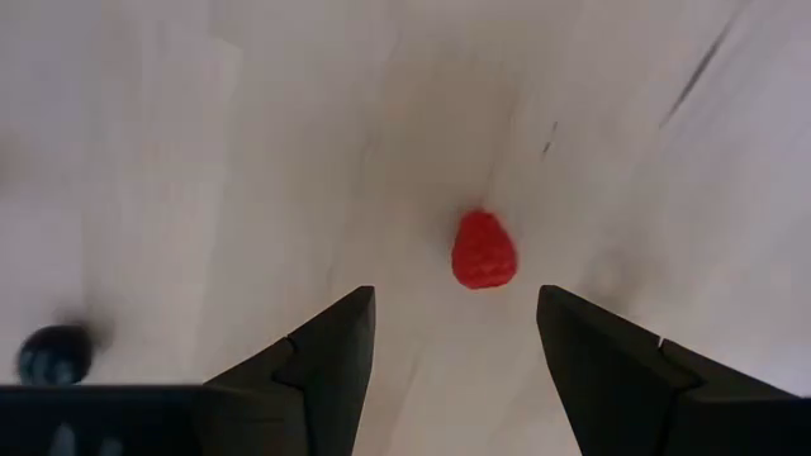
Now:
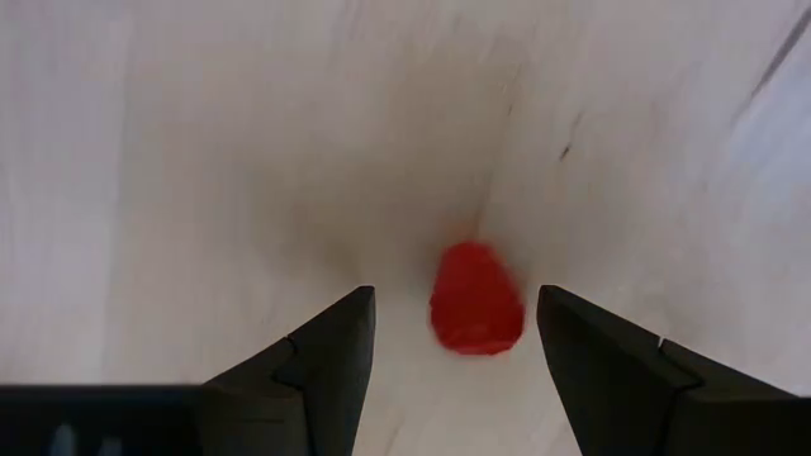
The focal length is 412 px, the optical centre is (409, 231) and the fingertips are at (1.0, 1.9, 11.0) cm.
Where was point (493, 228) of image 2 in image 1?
[495, 200]
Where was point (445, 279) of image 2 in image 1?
[461, 238]
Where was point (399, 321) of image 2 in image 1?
[427, 267]
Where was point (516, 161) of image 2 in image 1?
[512, 154]
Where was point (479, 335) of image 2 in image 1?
[486, 272]
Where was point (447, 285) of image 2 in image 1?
[463, 242]
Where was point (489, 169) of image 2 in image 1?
[493, 159]
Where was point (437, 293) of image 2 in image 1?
[456, 247]
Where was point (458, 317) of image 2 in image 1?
[471, 263]
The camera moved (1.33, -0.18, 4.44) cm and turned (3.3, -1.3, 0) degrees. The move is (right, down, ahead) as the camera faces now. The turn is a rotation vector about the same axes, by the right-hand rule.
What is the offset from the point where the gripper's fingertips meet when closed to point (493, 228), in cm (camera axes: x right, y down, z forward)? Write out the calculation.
Match in image 1: (495, 200)
Lens distortion: small
Without the rotation = (495, 200) rotated by (-3.3, 1.3, 0) degrees = (505, 224)
Parallax in x = 505 - 493 = 12 px
Pixels from centre = 505 - 409 = 96 px
Depth = (focal length · move right - pixels from centre · move ahead) / parallax = (412 · 1.33 - 96 · 4.44) / 12 = (547.96 - 426.24) / 12 = 121.72 / 12 = 10.1 cm
Right of the camera = (x - centre x) · depth / focal length = (493 - 409) · 10.1 / 412 = 2.1 cm
Down from the camera = (y - centre y) · depth / focal length = (228 - 231) · 10.1 / 412 = -0.1 cm
From the fingertips = (right, down, depth) - fingertips = (2.1, -0.1, 10.1) - (1.0, 1.9, 11.0) = (1.1, -2.0, -0.9) cm
Would closing now pinch that exact spot? no
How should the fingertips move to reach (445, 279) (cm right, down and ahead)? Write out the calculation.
Match in image 1: (461, 238)
Lens distortion: small
Without the rotation = (461, 238) rotated by (-3.3, 1.3, 0) degrees = (471, 262)
Parallax in x = 471 - 445 = 26 px
Pixels from centre = 471 - 409 = 62 px
Depth = (focal length · move right - pixels from centre · move ahead) / parallax = (412 · 1.33 - 62 · 4.44) / 26 = (547.96 - 275.28) / 26 = 272.68 / 26 = 10.5 cm
Right of the camera = (x - centre x) · depth / focal length = (445 - 409) · 10.5 / 412 = 0.9 cm
Down from the camera = (y - centre y) · depth / focal length = (279 - 231) · 10.5 / 412 = 1.2 cm
From the fingertips = (right, down, depth) - fingertips = (0.9, 1.2, 10.5) - (1.0, 1.9, 11.0) = (-0.1, -0.7, -0.5) cm
Would closing now pinch that exact spot? yes
